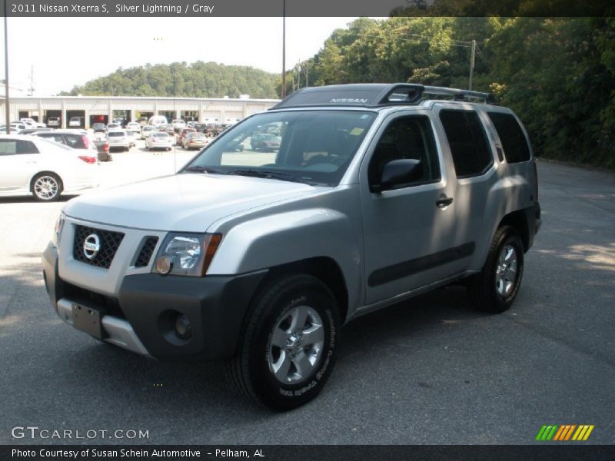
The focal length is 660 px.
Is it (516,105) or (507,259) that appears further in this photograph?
(516,105)

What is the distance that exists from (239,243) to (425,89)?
2.77 meters

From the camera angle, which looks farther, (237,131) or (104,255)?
(237,131)

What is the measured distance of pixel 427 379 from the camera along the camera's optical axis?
458cm

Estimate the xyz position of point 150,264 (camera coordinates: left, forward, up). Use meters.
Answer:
(0.88, 3.68, -0.19)

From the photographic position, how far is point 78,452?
3518 mm

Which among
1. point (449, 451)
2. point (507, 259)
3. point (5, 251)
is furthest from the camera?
point (5, 251)

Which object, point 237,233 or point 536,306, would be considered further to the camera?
point 536,306

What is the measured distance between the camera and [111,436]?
12.1ft

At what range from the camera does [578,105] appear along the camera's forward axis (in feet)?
93.7

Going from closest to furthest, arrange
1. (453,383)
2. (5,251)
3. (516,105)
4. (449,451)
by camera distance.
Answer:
(449,451), (453,383), (5,251), (516,105)

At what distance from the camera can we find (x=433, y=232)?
5.20m

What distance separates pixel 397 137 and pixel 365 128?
346mm

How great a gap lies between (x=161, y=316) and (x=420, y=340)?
2.56 m

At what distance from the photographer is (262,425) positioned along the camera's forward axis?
152 inches

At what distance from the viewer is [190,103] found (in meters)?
11.3

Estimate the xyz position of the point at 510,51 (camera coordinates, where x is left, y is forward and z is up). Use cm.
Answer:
(-1151, 3731, 1012)

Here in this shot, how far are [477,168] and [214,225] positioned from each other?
3.07 metres

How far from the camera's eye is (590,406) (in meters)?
4.21

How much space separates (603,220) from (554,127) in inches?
814

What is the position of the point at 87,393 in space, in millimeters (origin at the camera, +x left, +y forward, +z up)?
(1423, 4258, -1055)

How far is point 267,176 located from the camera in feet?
15.4

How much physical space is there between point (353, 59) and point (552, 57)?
147 feet
